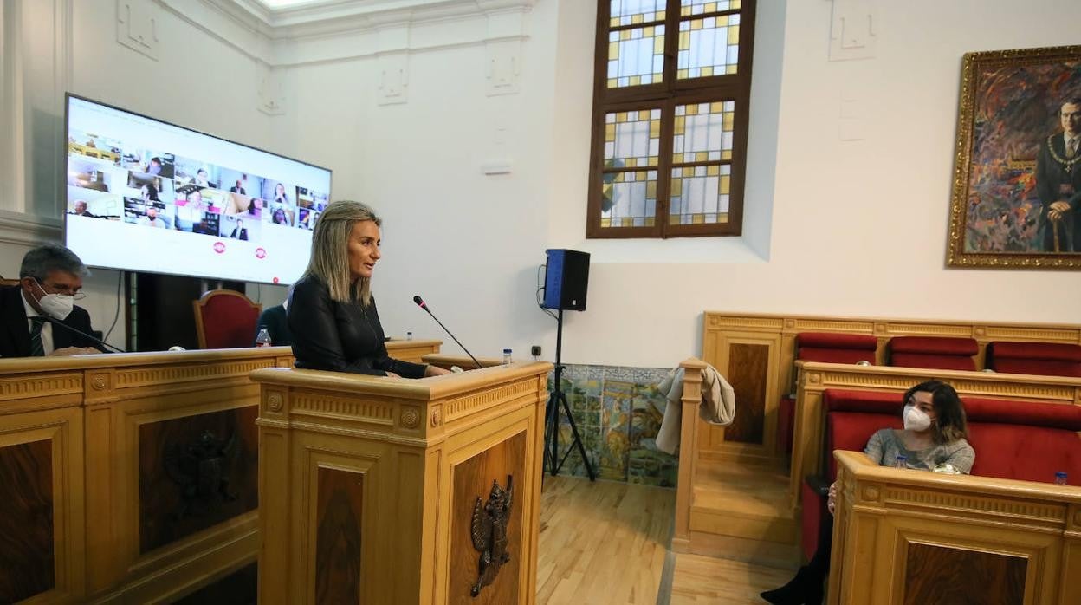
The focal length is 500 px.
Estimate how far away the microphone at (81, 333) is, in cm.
210.5
